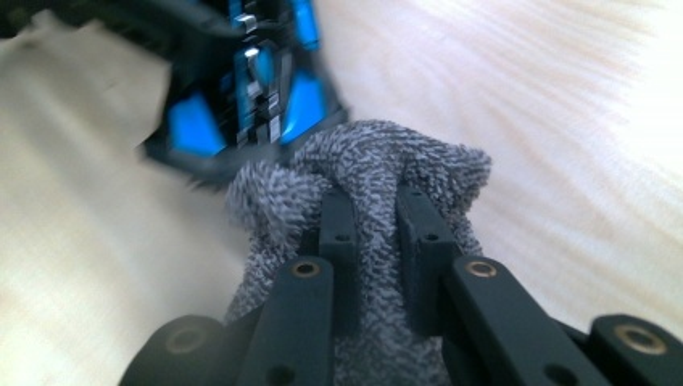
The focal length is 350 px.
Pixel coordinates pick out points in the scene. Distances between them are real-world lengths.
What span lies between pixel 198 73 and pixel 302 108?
0.04 m

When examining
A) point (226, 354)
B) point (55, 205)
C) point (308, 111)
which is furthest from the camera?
point (55, 205)

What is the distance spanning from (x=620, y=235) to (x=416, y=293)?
4.20 inches

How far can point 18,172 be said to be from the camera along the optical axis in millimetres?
148

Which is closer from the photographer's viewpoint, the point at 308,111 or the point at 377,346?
the point at 377,346

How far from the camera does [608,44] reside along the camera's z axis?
6.56 inches

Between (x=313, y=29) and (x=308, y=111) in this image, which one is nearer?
(x=308, y=111)

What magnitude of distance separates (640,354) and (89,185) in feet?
0.58

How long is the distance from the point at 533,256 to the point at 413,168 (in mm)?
70

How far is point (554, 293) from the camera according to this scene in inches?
4.69

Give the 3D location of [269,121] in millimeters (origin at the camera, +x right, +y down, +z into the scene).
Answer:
(-24, -24, 119)

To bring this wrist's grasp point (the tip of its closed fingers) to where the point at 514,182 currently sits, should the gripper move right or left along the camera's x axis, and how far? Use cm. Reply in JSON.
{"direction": "right", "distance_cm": 6.0}

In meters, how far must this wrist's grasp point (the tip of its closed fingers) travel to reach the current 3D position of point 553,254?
0.07

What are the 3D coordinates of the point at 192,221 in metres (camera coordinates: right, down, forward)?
(-0.058, 0.011, 0.136)

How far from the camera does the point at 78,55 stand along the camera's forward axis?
0.18 meters

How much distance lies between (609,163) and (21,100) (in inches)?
10.34

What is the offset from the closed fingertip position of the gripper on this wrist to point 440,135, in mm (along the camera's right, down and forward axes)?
(33, -30, 36)

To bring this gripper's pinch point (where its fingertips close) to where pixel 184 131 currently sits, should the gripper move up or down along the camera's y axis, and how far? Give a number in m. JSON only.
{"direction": "up", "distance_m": 0.027}

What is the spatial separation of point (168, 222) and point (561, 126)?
16.6cm

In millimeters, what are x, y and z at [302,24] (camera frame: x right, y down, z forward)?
(-16, -69, 143)

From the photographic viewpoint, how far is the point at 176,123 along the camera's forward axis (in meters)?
0.12

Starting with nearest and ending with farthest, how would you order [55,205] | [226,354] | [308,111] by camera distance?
[226,354], [308,111], [55,205]

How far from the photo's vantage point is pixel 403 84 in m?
0.16

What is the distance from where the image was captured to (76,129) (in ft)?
0.51

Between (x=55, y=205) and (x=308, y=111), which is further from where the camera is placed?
(x=55, y=205)

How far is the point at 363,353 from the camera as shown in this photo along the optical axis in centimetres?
6.7

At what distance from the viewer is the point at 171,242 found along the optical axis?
0.13 m
